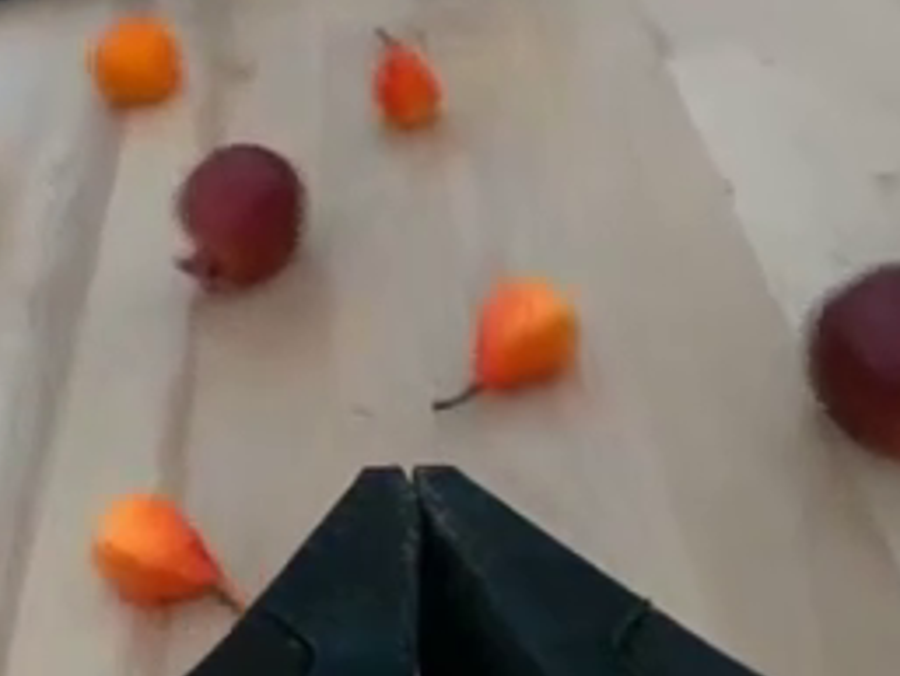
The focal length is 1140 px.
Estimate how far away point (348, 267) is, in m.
0.41
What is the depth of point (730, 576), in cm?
28.6
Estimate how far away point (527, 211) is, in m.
0.41
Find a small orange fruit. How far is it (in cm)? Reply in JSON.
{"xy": [134, 50], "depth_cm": 52.7}
